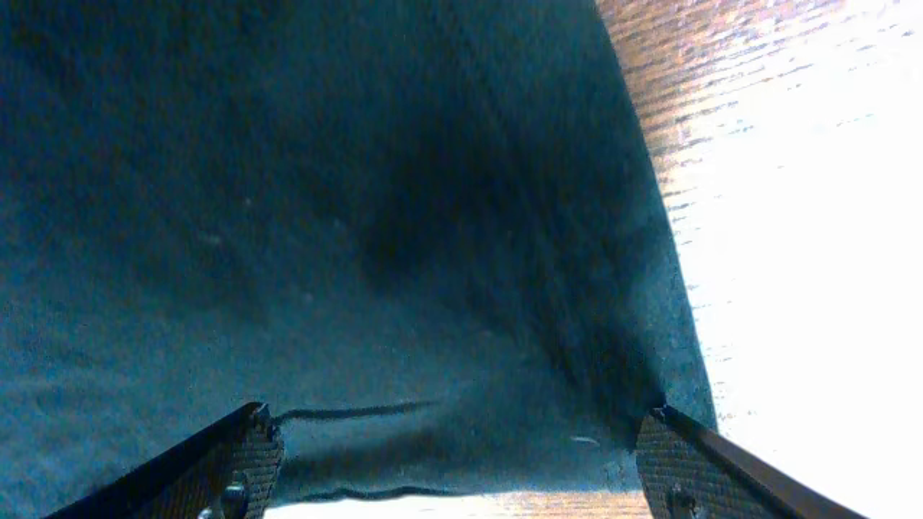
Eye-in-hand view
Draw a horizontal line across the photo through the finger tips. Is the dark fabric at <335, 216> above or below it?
Above
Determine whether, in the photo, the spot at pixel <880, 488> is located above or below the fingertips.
Below
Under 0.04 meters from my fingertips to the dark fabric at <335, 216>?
No
